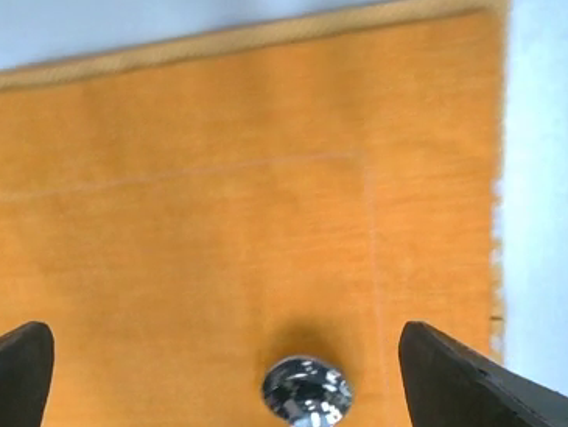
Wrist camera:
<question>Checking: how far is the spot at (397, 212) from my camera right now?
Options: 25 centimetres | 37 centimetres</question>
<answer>25 centimetres</answer>
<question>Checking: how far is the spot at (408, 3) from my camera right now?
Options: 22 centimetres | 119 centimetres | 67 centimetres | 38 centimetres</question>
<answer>22 centimetres</answer>
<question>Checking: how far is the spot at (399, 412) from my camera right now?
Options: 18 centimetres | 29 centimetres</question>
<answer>29 centimetres</answer>
